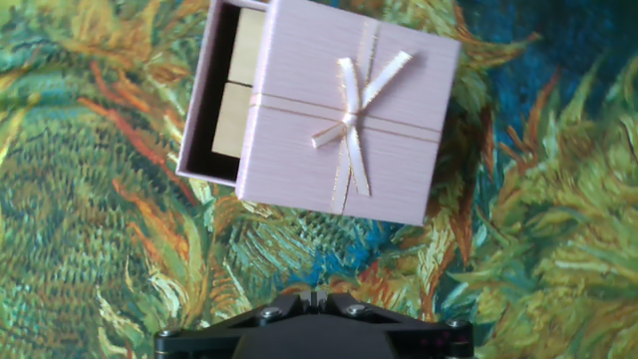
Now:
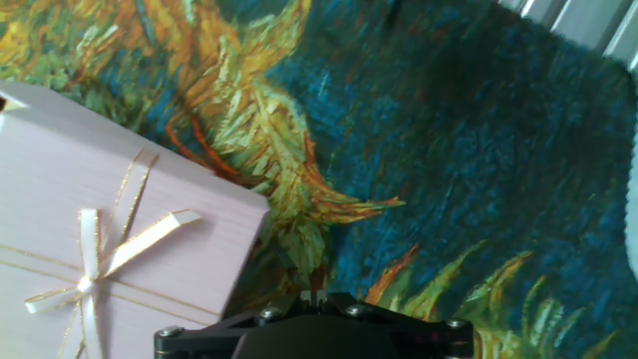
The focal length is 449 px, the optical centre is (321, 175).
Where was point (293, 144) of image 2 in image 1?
[444, 11]
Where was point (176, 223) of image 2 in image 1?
[404, 60]
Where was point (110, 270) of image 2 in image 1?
[364, 105]
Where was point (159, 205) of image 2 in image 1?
[388, 49]
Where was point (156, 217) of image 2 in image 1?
[387, 59]
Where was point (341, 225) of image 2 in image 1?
[496, 67]
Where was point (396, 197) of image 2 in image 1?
[534, 33]
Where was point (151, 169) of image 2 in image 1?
[378, 20]
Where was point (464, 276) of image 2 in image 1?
[600, 80]
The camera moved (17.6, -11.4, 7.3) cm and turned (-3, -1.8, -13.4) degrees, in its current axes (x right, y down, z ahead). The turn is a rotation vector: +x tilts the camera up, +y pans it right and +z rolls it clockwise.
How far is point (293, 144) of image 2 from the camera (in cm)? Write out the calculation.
In image 1: (444, 11)
Lens distortion: small
Corrected for the turn = (444, 11) rotated by (3, 1.8, 13.4) degrees = (500, 18)
Shift in x = 500 - 293 = 207 px
Pixels from centre = 500 - 321 = 179 px
Depth = (focal length × move right - pixels from centre × move ahead) / shift = (449 × 17.6 - 179 × 7.3) / 207 = (7902.4 - 1306.7) / 207 = 6595.7 / 207 = 31.9 cm
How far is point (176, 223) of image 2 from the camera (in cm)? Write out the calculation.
In image 1: (404, 60)
Lens distortion: small
Corrected for the turn = (404, 60) rotated by (3, 1.8, 13.4) degrees = (448, 59)
Shift in x = 448 - 176 = 272 px
Pixels from centre = 448 - 321 = 127 px
Depth = (focal length × move right - pixels from centre × move ahead) / shift = (449 × 17.6 - 127 × 7.3) / 272 = (7902.4 - 927.1) / 272 = 6975.3 / 272 = 25.6 cm
